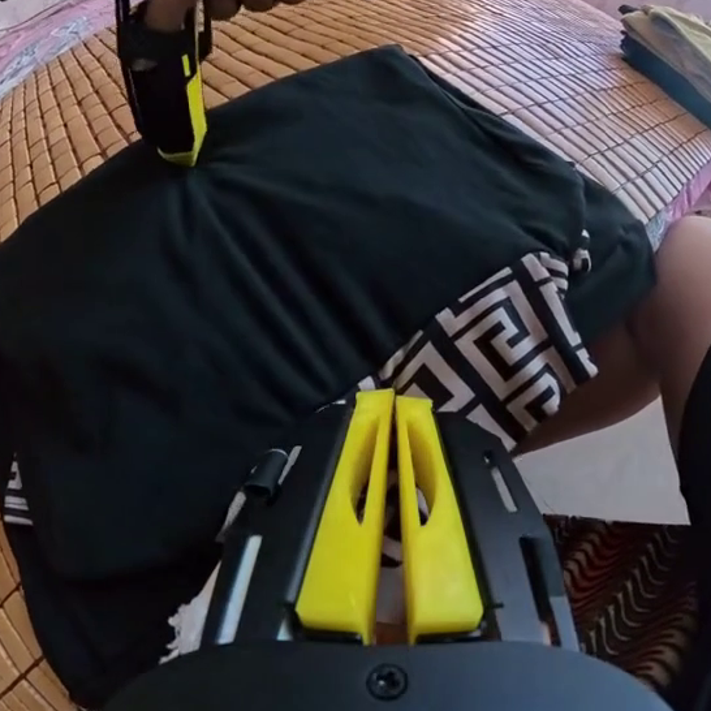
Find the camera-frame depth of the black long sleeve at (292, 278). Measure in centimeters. 20.0 cm from the camera.
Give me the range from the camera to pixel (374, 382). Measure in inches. Approximately 7.1 in.
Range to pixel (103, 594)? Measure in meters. I'd say 0.134 m.
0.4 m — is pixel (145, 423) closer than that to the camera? yep
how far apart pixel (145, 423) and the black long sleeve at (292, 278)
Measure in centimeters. Around 10.8 cm.
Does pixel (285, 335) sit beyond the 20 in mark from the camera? nope
